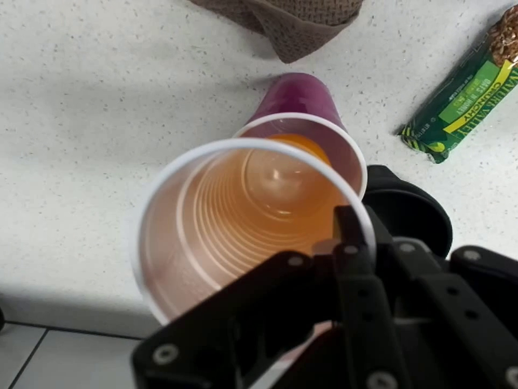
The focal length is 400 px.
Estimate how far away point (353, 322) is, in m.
0.089
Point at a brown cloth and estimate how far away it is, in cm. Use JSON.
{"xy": [300, 23], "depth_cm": 25.3}
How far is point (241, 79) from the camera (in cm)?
33.7
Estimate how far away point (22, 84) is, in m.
0.355
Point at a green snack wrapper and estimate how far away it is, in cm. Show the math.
Location: (502, 60)
Endpoints: (460, 64), (500, 100)
Size in pixels = √((500 − 460)² + (100 − 64)²) = 54 px
True size ≈ 4.1 cm
Depth = focal length × true size / size in pixels = 400 × 4.1 / 54 = 30.4 cm
